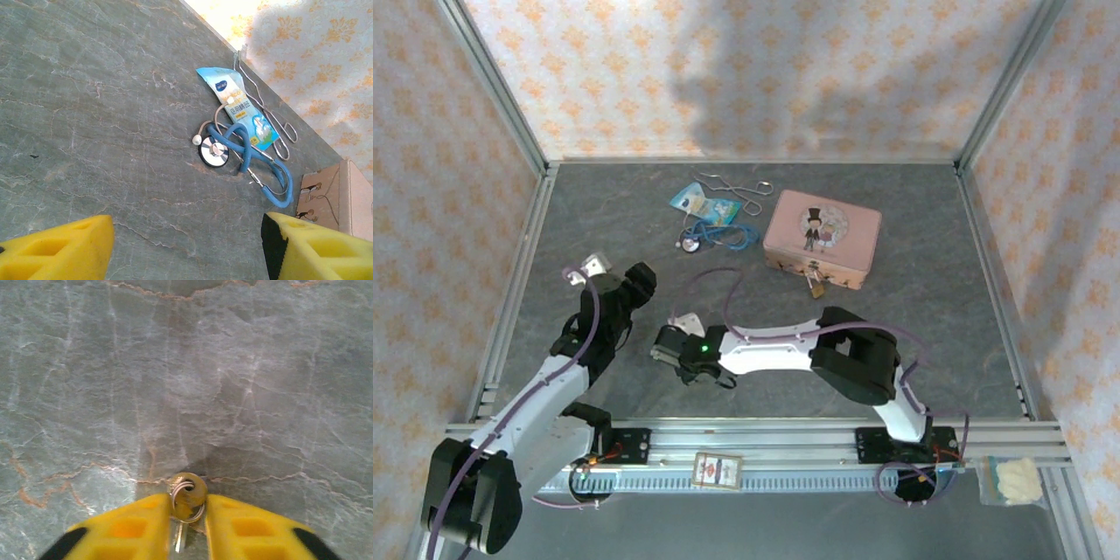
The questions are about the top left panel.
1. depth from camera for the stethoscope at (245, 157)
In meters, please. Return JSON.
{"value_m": 0.311}
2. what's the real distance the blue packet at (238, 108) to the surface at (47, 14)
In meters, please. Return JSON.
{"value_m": 0.289}
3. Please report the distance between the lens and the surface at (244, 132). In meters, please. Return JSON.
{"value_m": 0.331}
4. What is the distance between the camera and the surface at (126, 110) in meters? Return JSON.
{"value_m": 0.264}
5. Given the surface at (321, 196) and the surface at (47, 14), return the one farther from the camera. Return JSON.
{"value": "surface at (321, 196)"}
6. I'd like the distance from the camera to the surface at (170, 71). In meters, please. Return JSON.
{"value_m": 0.339}
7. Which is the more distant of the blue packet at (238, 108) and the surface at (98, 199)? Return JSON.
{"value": "blue packet at (238, 108)"}
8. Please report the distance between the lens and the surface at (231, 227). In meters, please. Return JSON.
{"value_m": 0.287}
